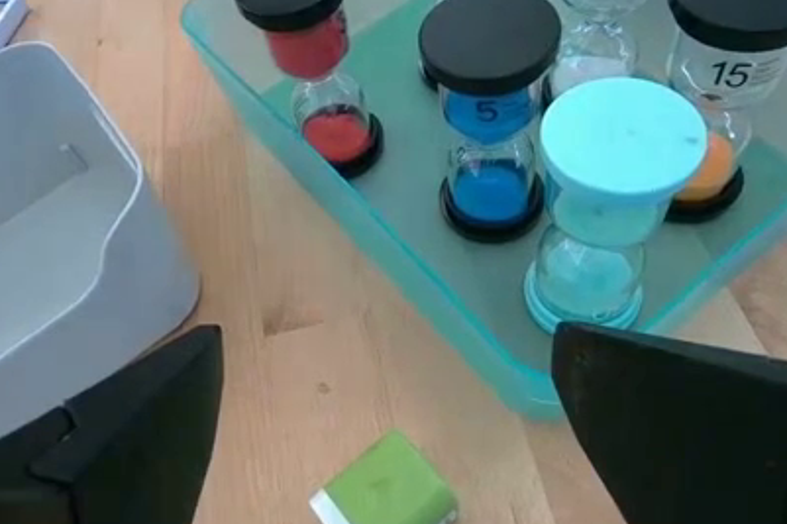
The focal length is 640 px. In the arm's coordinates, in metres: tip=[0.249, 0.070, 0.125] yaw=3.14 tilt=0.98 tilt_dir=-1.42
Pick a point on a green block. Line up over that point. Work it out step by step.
Green block: pixel (379, 507)
Where the gripper would land: (449, 504)
Offset right in the picture ~ -0.021 m
Offset up in the picture ~ -0.001 m
Picture right, in the arm's axes = (cos(yaw), sin(yaw)) = (cos(3.14), sin(3.14)) = (-1.000, 0.002)
Picture up, in the arm's axes = (-sin(yaw), cos(yaw)) = (-0.002, -1.000)
Move = offset right * picture right + offset up * picture up = -0.021 * (-1.000, 0.002) + (-0.001) * (-0.002, -1.000) = (0.021, 0.001) m
Target = tip + move = (0.249, 0.070) + (0.021, 0.001) = (0.270, 0.071) m
Distance to move = sqrt(0.021**2 + 0.001**2) = 0.021 m
Lined up before moving (within 0.02 m)? 0.021 >= 0.02, so no
